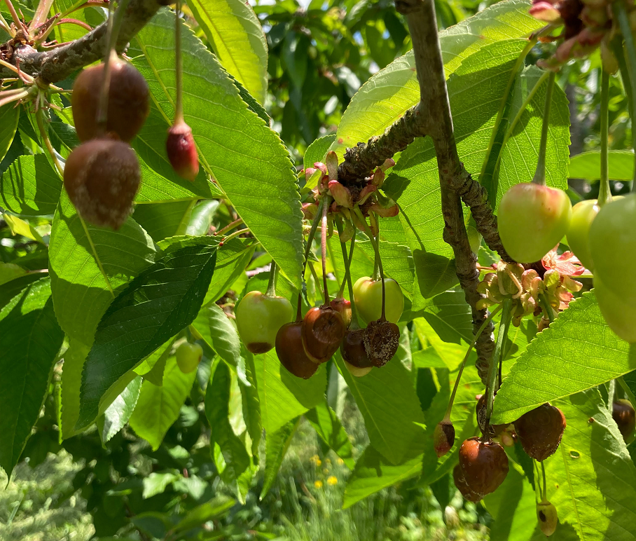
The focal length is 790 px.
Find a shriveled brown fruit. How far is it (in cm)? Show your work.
Pixel: (102, 181)
Opposite edges: (99, 139), (106, 226)
Size in pixels = sqrt((106 - 99)^2 + (226 - 139)^2) = 87 px
True size: about 1.8 cm
Distance = focal length * true size / size in pixels = 790 * 1.8 / 87 = 16.3 cm
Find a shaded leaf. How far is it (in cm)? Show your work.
Pixel: (145, 319)
Opposite edges: (78, 427), (206, 246)
Size in pixels = sqrt((206 - 78)^2 + (427 - 246)^2) = 222 px
True size: about 7.7 cm
Distance = focal length * true size / size in pixels = 790 * 7.7 / 222 = 27.4 cm
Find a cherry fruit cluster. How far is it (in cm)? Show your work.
Pixel: (106, 143)
Opposite edges: (99, 224), (114, 53)
Size in pixels = sqrt((114 - 99)^2 + (224 - 53)^2) = 172 px
True size: about 3.6 cm
Distance = focal length * true size / size in pixels = 790 * 3.6 / 172 = 16.5 cm
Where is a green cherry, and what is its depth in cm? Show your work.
Pixel: (532, 220)
Opposite edges: (513, 258), (550, 188)
Size in pixels = sqrt((550 - 513)^2 + (258 - 188)^2) = 79 px
True size: about 2.0 cm
Distance = focal length * true size / size in pixels = 790 * 2.0 / 79 = 20.0 cm
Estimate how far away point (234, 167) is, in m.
0.233
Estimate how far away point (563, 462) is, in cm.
31.5
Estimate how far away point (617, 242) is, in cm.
17.0
